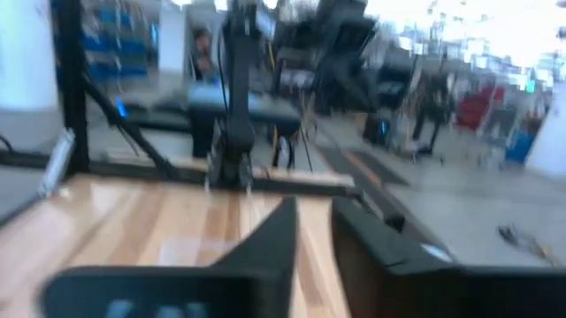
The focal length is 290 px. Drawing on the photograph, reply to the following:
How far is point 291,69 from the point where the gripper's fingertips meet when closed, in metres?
0.271

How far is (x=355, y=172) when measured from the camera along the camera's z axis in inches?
150.91

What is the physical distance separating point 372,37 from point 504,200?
14.721ft

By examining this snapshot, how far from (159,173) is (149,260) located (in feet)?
1.017

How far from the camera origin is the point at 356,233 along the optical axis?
73mm

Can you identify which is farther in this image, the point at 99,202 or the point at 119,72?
the point at 119,72

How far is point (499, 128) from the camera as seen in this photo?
512.5 centimetres

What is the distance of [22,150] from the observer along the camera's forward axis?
70.5 cm

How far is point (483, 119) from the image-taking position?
5089 mm

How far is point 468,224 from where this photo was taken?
292.8 cm

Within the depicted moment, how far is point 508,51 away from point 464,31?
33.24 inches

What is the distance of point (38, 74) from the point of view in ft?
11.266

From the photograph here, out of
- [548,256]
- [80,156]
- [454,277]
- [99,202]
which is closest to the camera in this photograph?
[454,277]

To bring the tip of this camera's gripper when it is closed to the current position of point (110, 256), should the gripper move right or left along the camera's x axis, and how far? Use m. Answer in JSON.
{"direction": "left", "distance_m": 0.292}

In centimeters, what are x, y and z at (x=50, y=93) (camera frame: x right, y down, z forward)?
(-296.0, -83.0, 355.4)

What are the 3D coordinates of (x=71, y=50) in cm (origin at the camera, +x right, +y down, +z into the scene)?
(-44.9, -22.6, 59.0)

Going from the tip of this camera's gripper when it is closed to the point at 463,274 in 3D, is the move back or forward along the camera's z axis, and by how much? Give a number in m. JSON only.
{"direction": "back", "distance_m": 0.074}

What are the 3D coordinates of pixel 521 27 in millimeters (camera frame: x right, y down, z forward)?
(3736, -2091, 4503)

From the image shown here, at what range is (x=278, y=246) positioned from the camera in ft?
0.218

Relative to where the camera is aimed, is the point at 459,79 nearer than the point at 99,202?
No

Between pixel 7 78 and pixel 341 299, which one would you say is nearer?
pixel 341 299

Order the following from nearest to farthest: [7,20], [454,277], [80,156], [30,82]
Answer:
[454,277] → [80,156] → [7,20] → [30,82]

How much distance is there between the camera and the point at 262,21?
576mm

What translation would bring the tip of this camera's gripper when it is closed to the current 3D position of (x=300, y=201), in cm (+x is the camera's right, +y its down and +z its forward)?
(2.6, 9.4, 64.9)

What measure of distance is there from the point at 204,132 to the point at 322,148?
3.604m

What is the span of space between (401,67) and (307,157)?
364.0 centimetres

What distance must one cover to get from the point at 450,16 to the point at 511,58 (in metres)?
1.313
